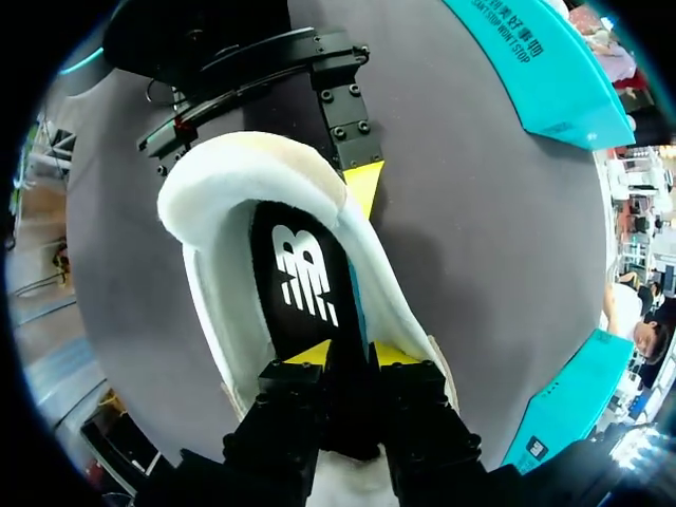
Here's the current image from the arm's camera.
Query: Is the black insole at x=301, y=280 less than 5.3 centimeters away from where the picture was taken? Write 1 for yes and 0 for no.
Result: 0
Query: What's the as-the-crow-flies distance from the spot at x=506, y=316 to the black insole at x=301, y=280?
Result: 21.6 centimeters
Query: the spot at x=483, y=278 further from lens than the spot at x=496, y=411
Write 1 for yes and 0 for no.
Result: 0
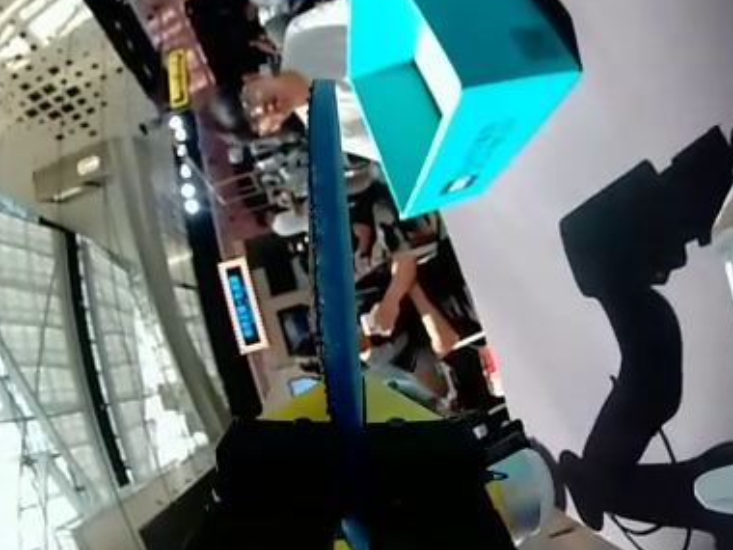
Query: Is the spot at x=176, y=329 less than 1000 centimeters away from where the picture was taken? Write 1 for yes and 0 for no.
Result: 1
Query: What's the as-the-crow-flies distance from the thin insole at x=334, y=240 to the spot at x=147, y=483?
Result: 641.2 centimeters
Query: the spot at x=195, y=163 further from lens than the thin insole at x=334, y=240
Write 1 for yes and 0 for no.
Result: 1
